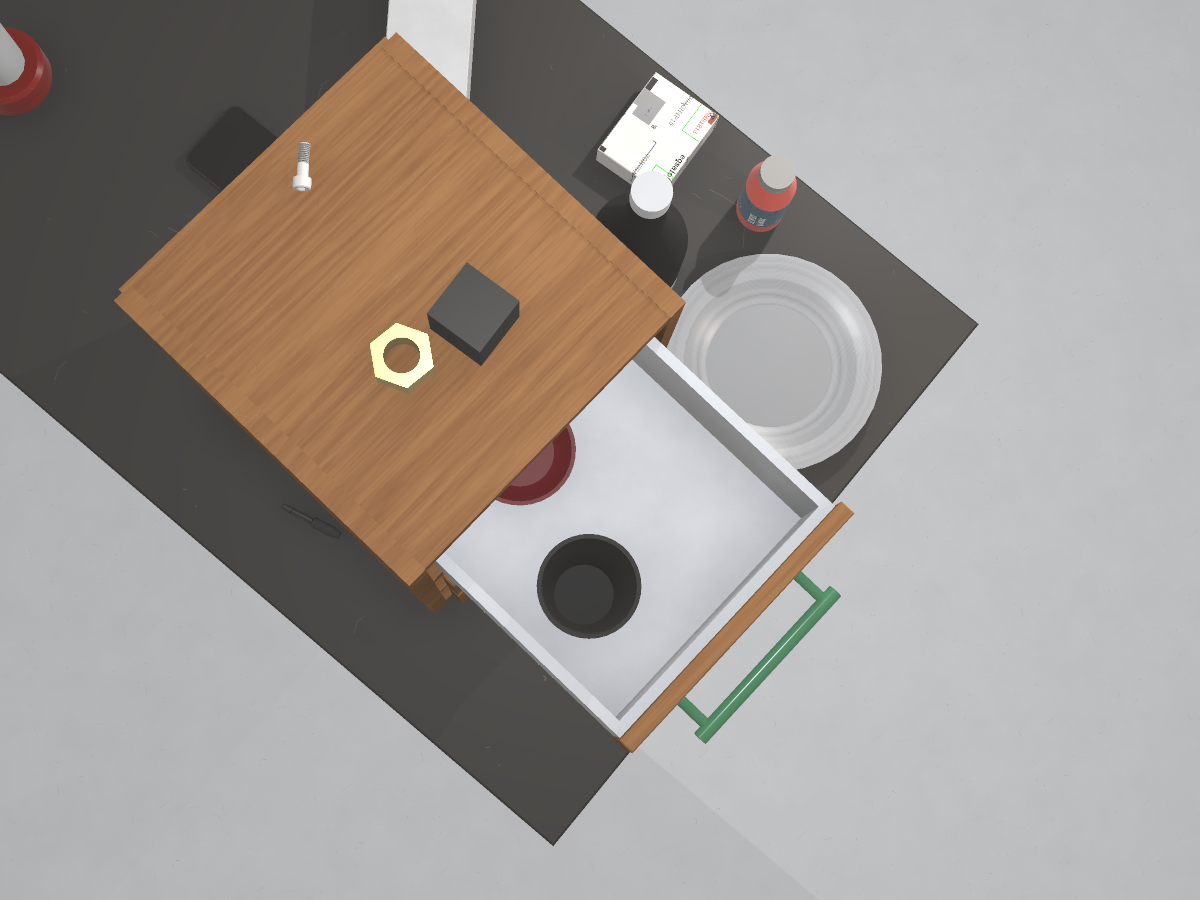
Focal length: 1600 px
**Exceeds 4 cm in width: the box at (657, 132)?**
yes

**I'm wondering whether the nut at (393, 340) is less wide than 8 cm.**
yes

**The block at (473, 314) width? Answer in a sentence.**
I'd say 4.8 cm.

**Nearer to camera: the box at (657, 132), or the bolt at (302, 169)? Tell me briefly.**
The bolt, by the look of it.

